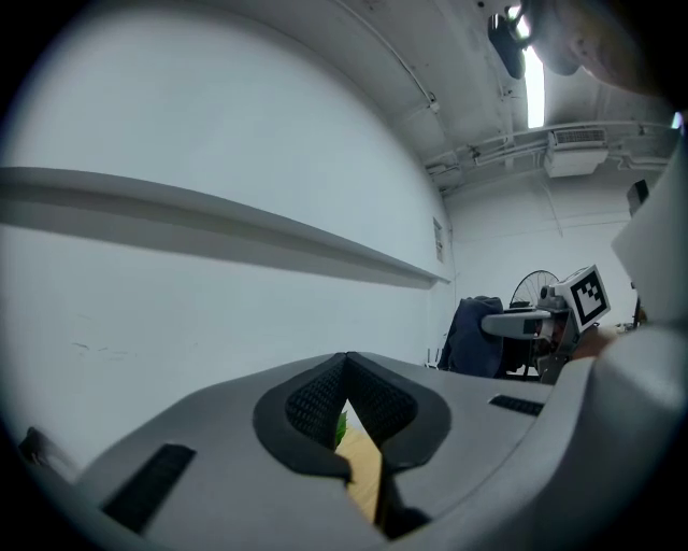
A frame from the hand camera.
[request] Checking: how far is pixel column 444, row 207 from pixel column 475, row 279?
a) 0.82 metres
b) 1.35 metres
c) 0.49 metres
[reply] b
[request] How far is pixel column 444, row 207 from me, looking through this camera?
a) 2.47 metres
b) 9.19 metres
c) 3.83 metres
d) 5.93 metres
[reply] a
[request] Check: pixel column 392, row 302 nearer than 2.7 metres to camera?
a) No
b) Yes
[reply] b
[request] I'm trying to tell which is farther from the camera, pixel column 474, row 300 or pixel column 469, row 151.
a) pixel column 469, row 151
b) pixel column 474, row 300
[reply] a
[request] From this vantage point, how far off is pixel column 475, row 279?
a) 4.09 metres
b) 2.04 metres
[reply] b
[request] So how far away from us is pixel column 231, row 272 in this picture?
a) 0.53 metres
b) 0.19 metres
c) 0.32 metres
[reply] a
[request] How far from pixel column 474, row 300 is pixel column 215, row 286?
a) 0.49 metres
b) 0.23 metres
c) 0.34 metres
d) 0.71 metres
[reply] d
